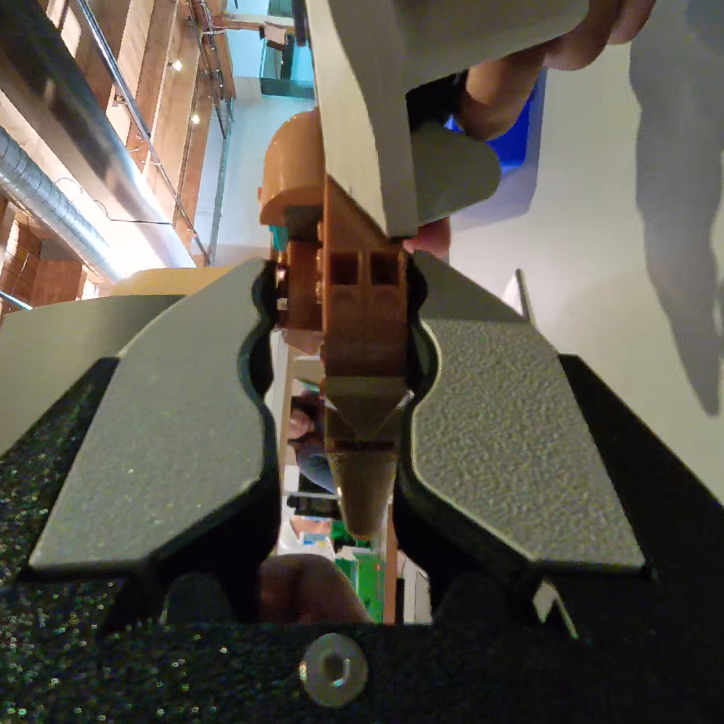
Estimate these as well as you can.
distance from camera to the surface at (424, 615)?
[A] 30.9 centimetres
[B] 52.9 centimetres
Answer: B
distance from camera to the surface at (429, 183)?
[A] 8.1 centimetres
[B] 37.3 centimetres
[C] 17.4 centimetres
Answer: C
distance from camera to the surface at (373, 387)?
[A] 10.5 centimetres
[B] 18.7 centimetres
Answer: A
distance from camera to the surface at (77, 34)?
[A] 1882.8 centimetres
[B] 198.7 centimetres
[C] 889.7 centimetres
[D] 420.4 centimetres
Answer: D
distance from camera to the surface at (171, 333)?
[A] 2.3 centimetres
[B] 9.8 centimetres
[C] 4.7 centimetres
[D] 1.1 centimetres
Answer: B
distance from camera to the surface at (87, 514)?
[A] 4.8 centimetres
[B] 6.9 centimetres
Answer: B
